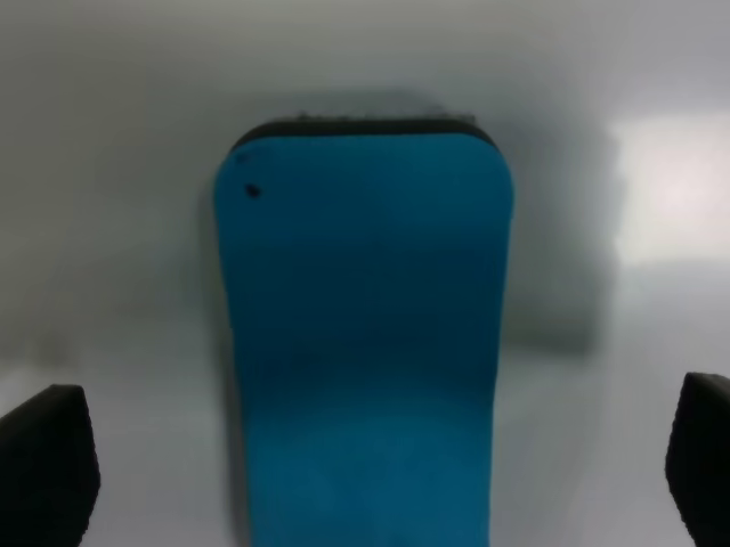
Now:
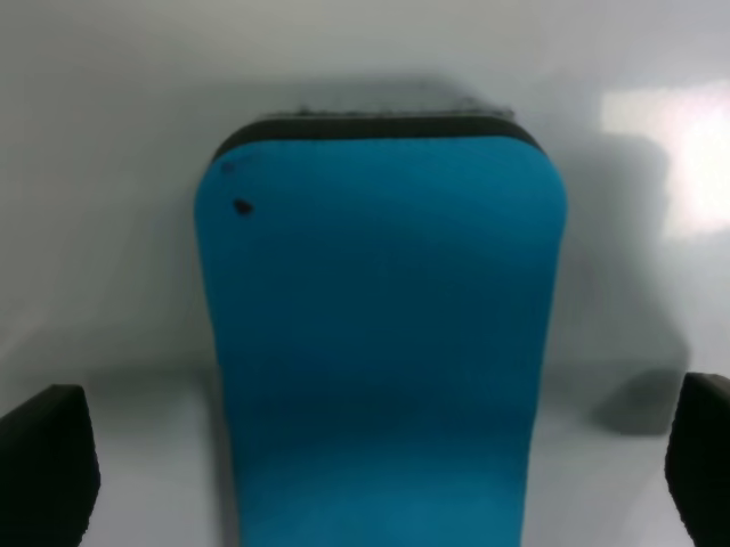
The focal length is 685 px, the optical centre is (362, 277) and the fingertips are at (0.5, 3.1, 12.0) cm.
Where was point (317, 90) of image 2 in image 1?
[315, 98]
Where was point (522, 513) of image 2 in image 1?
[490, 454]
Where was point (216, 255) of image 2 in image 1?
[232, 235]
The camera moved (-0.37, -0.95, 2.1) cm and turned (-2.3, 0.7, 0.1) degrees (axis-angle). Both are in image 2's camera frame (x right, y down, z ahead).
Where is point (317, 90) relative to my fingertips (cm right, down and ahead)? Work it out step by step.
Same point in image 1: (315, 98)
Lens distortion: small
Without the rotation = (315, 98) rotated by (2.3, -0.7, -0.1) degrees = (306, 68)
Parallax in y = 68 − 90 = -22 px
Pixels from centre = 68 − 277 = -209 px
Depth = (focal length × move down − pixels from centre × move ahead) / parallax = (685 × (-0.95) − (-209) × 2.1) / (-22) = (-650.75 − (-438.9)) / (-22) = -211.85 / (-22) = 9.6 cm
Right of the camera = (x − centre x) × depth / focal length = (317 − 362) × 9.6 / 685 = -0.6 cm
Down from the camera = (y − centre y) × depth / focal length = (90 − 277) × 9.6 / 685 = -2.6 cm
From the fingertips = (right, down, depth) − fingertips = (-0.6, -2.6, 9.6) − (0.5, 3.1, 12.0) = (-1.1, -5.7, -2.4) cm
Between the fingers? no
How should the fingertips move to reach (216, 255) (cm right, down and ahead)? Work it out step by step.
Same point in image 1: (232, 235)
Lens distortion: small
Without the rotation = (232, 235) rotated by (2.3, -0.7, -0.1) degrees = (223, 207)
Parallax in y = 207 − 255 = -48 px
Pixels from centre = 207 − 277 = -70 px
Depth = (focal length × move down − pixels from centre × move ahead) / parallax = (685 × (-0.95) − (-70) × 2.1) / (-48) = (-650.75 − (-147)) / (-48) = -503.75 / (-48) = 10.5 cm
Right of the camera = (x − centre x) × depth / focal length = (216 − 362) × 10.5 / 685 = -2.2 cm
Down from the camera = (y − centre y) × depth / focal length = (255 − 277) × 10.5 / 685 = -0.3 cm
From the fingertips = (right, down, depth) − fingertips = (-2.2, -0.3, 10.5) − (0.5, 3.1, 12.0) = (-2.7, -3.4, -1.5) cm
Between the fingers? no
